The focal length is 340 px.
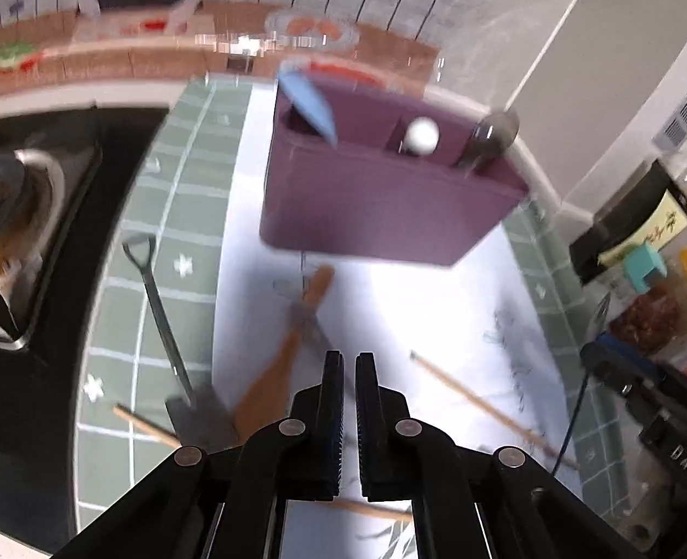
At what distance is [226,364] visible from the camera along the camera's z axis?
7.68 inches

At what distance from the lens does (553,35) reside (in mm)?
315

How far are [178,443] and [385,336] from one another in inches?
6.23

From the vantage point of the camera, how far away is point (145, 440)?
151 millimetres

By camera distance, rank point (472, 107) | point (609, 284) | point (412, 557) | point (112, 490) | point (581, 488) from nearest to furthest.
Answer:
point (112, 490), point (412, 557), point (581, 488), point (609, 284), point (472, 107)

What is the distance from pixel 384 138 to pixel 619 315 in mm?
378

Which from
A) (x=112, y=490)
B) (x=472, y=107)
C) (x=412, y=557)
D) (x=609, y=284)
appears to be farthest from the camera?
(x=472, y=107)

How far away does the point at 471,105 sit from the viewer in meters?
0.431

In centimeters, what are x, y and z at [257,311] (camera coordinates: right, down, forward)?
(-5.8, 2.2, 22.1)

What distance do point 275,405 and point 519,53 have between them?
523 mm

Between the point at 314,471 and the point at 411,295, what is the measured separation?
0.213 metres

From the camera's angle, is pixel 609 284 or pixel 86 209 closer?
pixel 86 209

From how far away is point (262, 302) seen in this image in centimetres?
22.6

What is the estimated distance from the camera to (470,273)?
0.305m

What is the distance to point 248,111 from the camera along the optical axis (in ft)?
1.110

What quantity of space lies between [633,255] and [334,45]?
1.461 ft

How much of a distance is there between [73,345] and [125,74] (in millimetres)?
361

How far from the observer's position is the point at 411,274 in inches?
11.05

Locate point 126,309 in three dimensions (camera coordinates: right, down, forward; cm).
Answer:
(-14.2, 2.0, 18.5)

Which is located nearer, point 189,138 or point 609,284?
point 189,138

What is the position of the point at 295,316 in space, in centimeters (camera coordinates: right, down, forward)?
(-3.3, 2.6, 22.7)

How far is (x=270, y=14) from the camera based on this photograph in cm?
29.9
